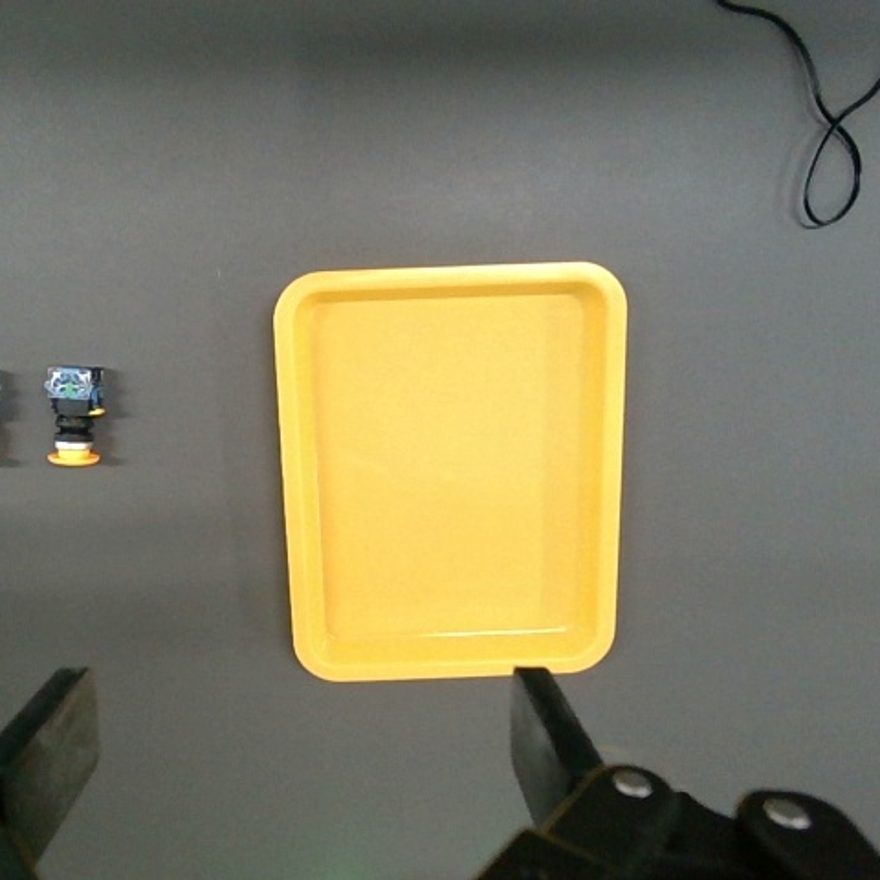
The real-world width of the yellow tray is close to 26.6 cm.
